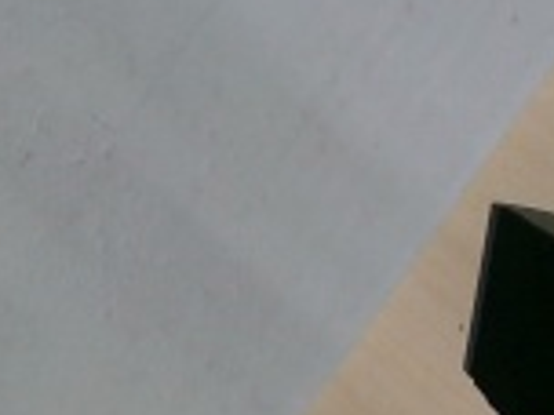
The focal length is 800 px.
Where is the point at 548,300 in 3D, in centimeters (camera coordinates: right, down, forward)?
(3.0, 1.1, 9.8)

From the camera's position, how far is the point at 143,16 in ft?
0.96

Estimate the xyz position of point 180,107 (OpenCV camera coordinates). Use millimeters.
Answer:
(-36, -37, 297)

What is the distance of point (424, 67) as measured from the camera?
1.093ft

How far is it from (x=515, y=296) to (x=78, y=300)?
0.20m

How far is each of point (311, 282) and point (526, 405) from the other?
0.21m

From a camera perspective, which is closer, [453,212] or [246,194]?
[246,194]

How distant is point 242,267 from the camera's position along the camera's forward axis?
0.993ft

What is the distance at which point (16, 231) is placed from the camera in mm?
274

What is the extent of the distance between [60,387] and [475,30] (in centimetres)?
21.4

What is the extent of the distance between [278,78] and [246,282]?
7.8 centimetres

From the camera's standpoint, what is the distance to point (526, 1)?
1.148 feet

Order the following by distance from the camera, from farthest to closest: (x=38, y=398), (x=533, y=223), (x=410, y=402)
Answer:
(x=410, y=402) > (x=38, y=398) > (x=533, y=223)

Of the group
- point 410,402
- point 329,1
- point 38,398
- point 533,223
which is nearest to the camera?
point 533,223

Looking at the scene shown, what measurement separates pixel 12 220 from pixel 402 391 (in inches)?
6.88

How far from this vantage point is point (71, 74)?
0.931 ft

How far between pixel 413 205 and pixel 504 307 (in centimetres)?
22.5

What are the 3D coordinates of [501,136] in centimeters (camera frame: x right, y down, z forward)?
(8.6, -2.8, 34.3)

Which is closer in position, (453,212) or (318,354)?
(318,354)

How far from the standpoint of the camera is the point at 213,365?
29.7 centimetres

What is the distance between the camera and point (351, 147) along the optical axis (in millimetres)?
321

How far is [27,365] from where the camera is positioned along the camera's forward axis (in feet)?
0.90
